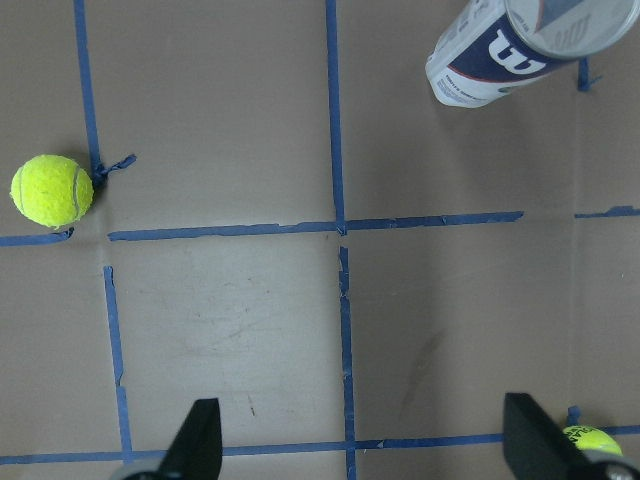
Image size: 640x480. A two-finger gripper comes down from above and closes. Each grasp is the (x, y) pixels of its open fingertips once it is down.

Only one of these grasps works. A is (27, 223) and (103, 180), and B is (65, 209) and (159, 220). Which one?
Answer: A

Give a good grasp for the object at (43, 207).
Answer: [[51, 143], [63, 236]]

